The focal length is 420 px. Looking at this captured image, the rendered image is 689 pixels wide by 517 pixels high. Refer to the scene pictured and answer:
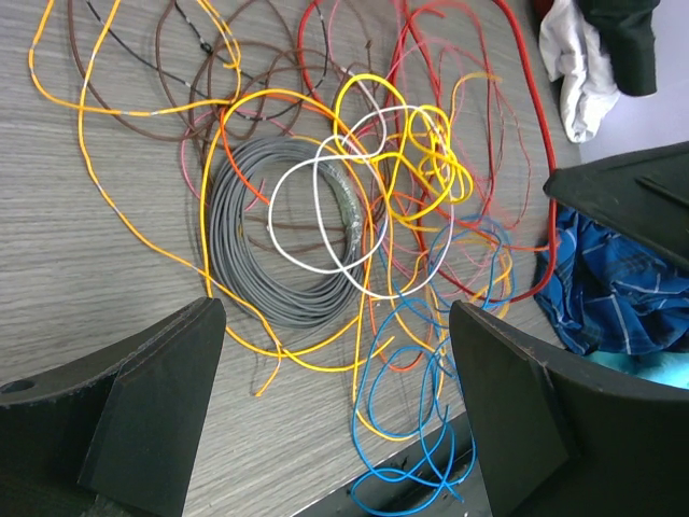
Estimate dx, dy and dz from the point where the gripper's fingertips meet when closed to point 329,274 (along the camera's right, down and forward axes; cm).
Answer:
(-0.7, -0.9, 14.1)

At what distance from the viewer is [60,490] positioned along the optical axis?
66 millimetres

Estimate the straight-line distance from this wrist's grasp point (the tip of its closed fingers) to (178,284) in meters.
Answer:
0.111

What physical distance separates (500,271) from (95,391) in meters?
0.426

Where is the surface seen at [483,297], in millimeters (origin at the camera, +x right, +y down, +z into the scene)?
(136, 36, 415)

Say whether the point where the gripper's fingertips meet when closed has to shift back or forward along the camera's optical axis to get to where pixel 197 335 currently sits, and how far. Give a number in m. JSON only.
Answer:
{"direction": "back", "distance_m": 0.026}

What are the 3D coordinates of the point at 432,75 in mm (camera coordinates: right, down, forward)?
(84, -179, 408)

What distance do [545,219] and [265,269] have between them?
0.418 metres

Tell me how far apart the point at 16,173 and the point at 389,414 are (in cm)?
26.5

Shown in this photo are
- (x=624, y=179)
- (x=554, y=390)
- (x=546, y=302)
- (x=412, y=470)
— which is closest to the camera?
(x=554, y=390)

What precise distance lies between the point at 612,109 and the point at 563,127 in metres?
0.115

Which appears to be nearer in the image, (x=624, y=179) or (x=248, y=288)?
(x=624, y=179)

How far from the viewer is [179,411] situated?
109 mm

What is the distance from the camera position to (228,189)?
0.772 ft

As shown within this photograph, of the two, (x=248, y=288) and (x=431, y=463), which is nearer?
(x=248, y=288)

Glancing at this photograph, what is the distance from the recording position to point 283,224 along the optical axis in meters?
0.271

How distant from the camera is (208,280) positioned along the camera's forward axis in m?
0.229

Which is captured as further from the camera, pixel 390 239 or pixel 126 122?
pixel 390 239

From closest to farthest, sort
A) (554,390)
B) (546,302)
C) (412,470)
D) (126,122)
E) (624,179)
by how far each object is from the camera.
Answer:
(554,390)
(624,179)
(126,122)
(412,470)
(546,302)

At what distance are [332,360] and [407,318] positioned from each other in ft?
0.272

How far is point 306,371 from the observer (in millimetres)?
267

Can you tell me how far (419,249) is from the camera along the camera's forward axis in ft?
1.178

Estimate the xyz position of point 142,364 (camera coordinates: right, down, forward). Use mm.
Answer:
(-43, 22, 89)

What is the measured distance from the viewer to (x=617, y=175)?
0.615ft

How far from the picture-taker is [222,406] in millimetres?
228

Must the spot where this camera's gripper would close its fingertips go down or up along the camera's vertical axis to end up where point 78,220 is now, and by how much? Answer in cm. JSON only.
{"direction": "up", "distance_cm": 3.7}

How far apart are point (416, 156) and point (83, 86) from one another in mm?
255
